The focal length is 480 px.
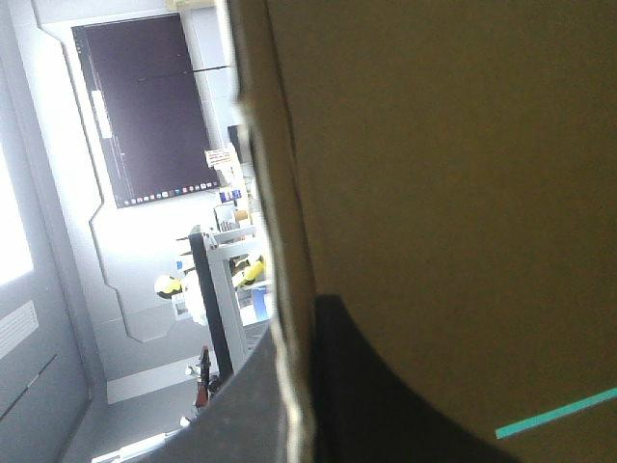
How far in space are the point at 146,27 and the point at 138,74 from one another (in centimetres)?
42.6

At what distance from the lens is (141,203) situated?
14.897 feet

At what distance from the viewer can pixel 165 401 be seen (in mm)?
4513

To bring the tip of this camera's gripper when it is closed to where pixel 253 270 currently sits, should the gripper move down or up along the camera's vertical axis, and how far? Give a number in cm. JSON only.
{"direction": "down", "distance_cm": 46.9}

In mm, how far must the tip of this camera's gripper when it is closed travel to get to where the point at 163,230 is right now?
4699

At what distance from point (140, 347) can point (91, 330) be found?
487 millimetres

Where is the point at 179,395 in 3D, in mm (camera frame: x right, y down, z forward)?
(-1182, 1784, 4547)

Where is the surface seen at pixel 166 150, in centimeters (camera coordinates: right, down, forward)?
(-130.5, -53.6, 450.5)

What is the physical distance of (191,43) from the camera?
4.44 m

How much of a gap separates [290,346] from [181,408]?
4.78m

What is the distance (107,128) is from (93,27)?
88.6cm

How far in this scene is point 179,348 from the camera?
4.79m

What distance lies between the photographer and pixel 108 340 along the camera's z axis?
4654 millimetres

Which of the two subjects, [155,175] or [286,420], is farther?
[155,175]

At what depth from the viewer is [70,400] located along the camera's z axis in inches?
168.59

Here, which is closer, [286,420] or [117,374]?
[286,420]

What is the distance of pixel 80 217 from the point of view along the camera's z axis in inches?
176.94

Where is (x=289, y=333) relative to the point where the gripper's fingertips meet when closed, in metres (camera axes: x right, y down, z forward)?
(-0.005, -0.006, -0.024)

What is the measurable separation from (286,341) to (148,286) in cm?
485.4

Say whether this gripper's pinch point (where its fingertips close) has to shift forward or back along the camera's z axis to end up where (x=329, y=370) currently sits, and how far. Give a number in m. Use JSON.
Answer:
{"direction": "back", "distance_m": 0.037}

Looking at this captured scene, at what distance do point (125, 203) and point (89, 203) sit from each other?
1.095 feet

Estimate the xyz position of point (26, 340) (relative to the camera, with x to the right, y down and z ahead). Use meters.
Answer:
(-2.188, 1.042, 3.792)

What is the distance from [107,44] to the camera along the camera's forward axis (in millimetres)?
4303

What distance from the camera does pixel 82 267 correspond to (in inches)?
178.87

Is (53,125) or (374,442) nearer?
(374,442)
